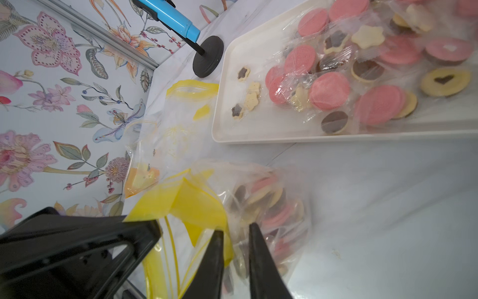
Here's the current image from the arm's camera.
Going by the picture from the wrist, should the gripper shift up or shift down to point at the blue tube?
up
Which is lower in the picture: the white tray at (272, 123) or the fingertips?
the fingertips
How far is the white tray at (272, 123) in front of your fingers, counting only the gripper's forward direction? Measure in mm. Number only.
201
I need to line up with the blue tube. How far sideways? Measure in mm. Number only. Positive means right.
-122
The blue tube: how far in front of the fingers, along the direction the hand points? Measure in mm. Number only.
317
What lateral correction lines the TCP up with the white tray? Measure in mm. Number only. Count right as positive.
+63
